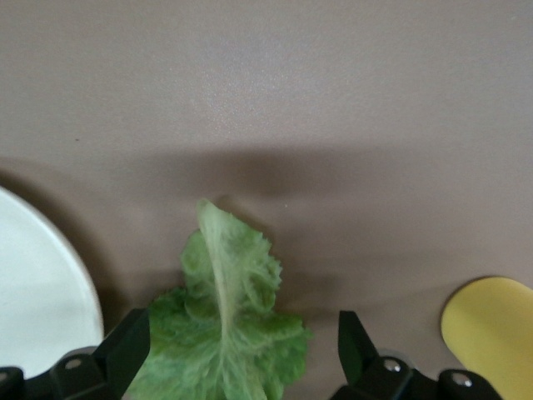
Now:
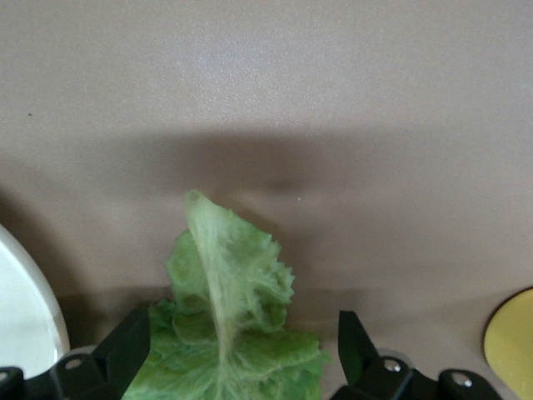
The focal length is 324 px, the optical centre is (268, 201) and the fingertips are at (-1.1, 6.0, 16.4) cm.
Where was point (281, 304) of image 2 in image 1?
[271, 290]
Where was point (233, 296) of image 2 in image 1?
[232, 281]
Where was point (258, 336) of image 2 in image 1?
[253, 315]
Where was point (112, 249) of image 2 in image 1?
[136, 245]
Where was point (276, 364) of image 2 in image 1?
[268, 338]
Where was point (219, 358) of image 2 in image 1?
[221, 333]
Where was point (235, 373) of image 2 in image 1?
[234, 346]
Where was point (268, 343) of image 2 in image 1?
[261, 322]
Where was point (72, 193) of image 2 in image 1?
[106, 201]
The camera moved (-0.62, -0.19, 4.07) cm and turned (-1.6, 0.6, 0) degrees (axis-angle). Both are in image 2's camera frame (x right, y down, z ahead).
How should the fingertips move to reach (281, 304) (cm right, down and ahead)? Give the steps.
In image 1: (271, 290)
Lens distortion: small
Corrected for the turn = (271, 290) rotated by (1.6, -0.6, 0) degrees = (268, 280)
Parallax in y = 280 - 304 = -24 px
Pixels from centre = 280 - 201 = 79 px
Depth = (focal length · move down - pixels from centre · move ahead) / parallax = (324 · (-0.19) - 79 · 4.07) / (-24) = (-61.56 - 321.53) / (-24) = -383.09 / (-24) = 16.0 cm
Right of the camera = (x - centre x) · depth / focal length = (281 - 268) · 16.0 / 324 = 0.6 cm
Down from the camera = (y - centre y) · depth / focal length = (304 - 201) · 16.0 / 324 = 5.1 cm
Offset = (right, down, depth) - fingertips = (0.6, 5.1, 16.0) - (-1.1, 6.0, 16.4) = (1.7, -0.9, -0.4) cm
Is that point where the fingertips would close? yes
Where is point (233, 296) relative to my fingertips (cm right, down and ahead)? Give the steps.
In image 1: (232, 281)
Lens distortion: small
Corrected for the turn = (232, 281) rotated by (1.6, -0.6, 0) degrees = (229, 272)
Parallax in y = 272 - 296 = -24 px
Pixels from centre = 272 - 201 = 71 px
Depth = (focal length · move down - pixels from centre · move ahead) / parallax = (324 · (-0.19) - 71 · 4.07) / (-24) = (-61.56 - 288.97) / (-24) = -350.53 / (-24) = 14.6 cm
Right of the camera = (x - centre x) · depth / focal length = (233 - 268) · 14.6 / 324 = -1.6 cm
Down from the camera = (y - centre y) · depth / focal length = (296 - 201) · 14.6 / 324 = 4.3 cm
Offset = (right, down, depth) - fingertips = (-1.6, 4.3, 14.6) - (-1.1, 6.0, 16.4) = (-0.5, -1.7, -1.8) cm
Is that point where the fingertips would close? no
